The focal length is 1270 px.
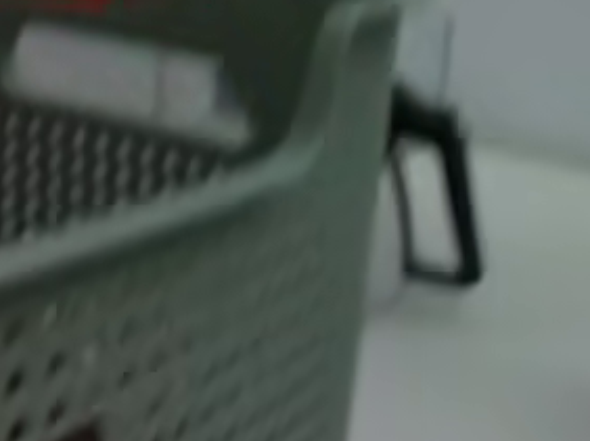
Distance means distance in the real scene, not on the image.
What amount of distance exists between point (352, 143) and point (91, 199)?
15.2 cm

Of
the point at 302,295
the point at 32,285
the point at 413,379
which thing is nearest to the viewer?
the point at 32,285

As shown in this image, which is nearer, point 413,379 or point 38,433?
point 38,433

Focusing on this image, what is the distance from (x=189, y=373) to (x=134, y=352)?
2.4 cm

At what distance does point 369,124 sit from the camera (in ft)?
1.10

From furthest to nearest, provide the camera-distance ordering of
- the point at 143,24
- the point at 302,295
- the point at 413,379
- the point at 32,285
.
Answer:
the point at 413,379, the point at 143,24, the point at 302,295, the point at 32,285

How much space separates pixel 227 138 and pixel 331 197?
105mm

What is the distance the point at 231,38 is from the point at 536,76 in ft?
1.94

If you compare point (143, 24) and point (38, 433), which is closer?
point (38, 433)

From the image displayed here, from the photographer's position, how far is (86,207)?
0.45 m

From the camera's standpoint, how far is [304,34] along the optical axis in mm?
387

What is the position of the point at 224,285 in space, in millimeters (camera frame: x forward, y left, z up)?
(286, 16, -15)

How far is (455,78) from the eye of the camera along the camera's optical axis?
992mm

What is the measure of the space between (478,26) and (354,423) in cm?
52.4

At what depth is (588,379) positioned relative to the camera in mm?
576

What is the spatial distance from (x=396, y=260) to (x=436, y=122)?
7.7cm

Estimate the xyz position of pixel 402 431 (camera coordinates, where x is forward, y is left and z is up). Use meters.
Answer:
(0.511, -0.043, -0.084)

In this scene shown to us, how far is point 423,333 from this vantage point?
0.61 metres

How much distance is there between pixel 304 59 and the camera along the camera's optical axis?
0.39 meters

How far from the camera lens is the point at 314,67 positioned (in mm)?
300

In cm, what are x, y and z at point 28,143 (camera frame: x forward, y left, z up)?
(46.1, 9.6, 2.8)

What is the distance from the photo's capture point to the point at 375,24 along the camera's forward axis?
0.32 m
